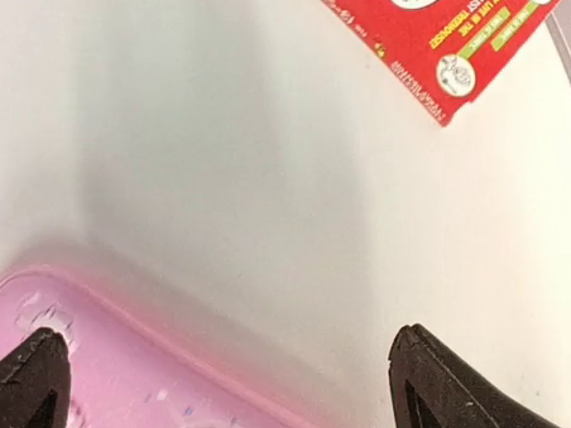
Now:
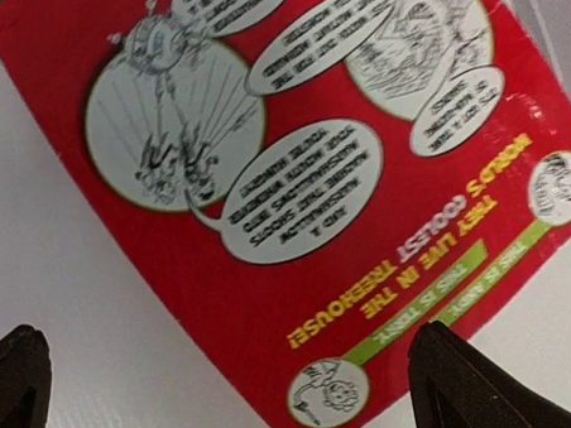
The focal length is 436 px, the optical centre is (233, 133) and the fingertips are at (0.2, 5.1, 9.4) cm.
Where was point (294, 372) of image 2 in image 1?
[436, 61]
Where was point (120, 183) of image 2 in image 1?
out of view
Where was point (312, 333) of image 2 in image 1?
[440, 41]
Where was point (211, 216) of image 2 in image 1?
out of view
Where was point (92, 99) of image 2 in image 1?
out of view
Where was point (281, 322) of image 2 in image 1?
[424, 35]
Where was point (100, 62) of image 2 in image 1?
out of view
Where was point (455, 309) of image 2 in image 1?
[503, 37]
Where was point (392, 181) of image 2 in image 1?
out of view
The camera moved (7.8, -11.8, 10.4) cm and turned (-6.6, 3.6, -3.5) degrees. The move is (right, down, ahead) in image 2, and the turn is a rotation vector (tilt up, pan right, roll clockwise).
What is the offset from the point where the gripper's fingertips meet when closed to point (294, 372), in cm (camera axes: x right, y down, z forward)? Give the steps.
Same point in image 1: (436, 61)
Lens distortion: too large to triangulate
Estimated depth: about 10.3 cm
Right of the camera: about 1.6 cm
Down from the camera: about 6.3 cm
Offset = (right, down, depth) - fingertips = (1.6, 6.3, 10.3) - (0.2, 5.1, 9.4) = (1.4, 1.2, 0.9) cm
If I closed now, would that point be between the fingertips? maybe
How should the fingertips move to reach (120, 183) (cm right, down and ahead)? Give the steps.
Same point in image 1: out of view, so can't triangulate
Estimated depth: about 10.8 cm
Right of the camera = (x - centre x) * depth / focal length = (120 - 233) * 10.8 / 436 = -2.8 cm
Down from the camera = (y - centre y) * depth / focal length = (183 - 133) * 10.8 / 436 = 1.2 cm
Offset = (right, down, depth) - fingertips = (-2.8, 1.2, 10.8) - (0.2, 5.1, 9.4) = (-3.0, -3.9, 1.4) cm
If I closed now, would that point be between the fingertips? no
